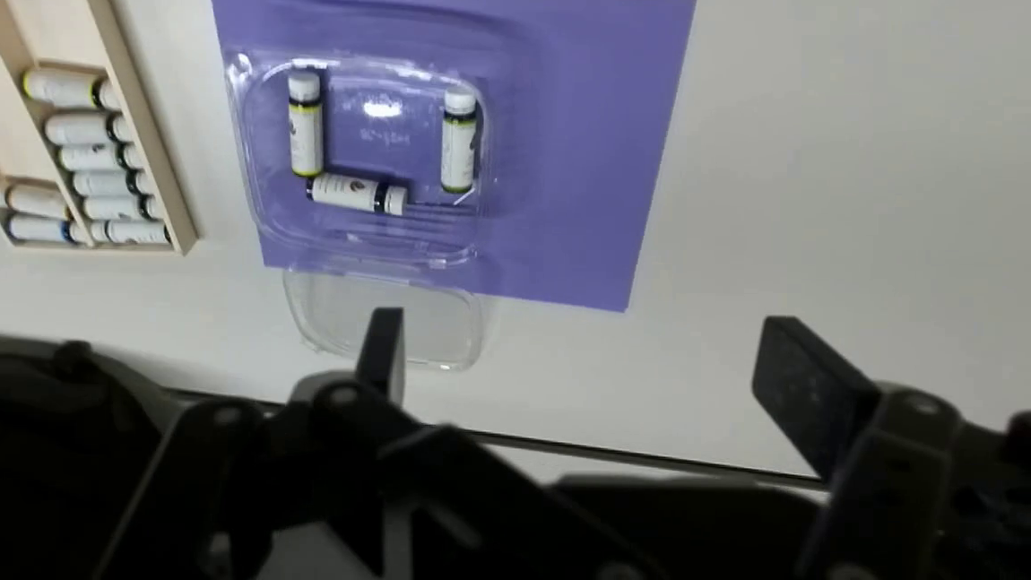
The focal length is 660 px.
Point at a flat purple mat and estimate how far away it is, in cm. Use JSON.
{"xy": [592, 141], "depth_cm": 48.2}
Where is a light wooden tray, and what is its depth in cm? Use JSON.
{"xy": [50, 1], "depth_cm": 49.2}
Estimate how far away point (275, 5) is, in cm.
46.2
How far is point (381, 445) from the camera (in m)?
0.098
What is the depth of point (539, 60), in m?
0.454
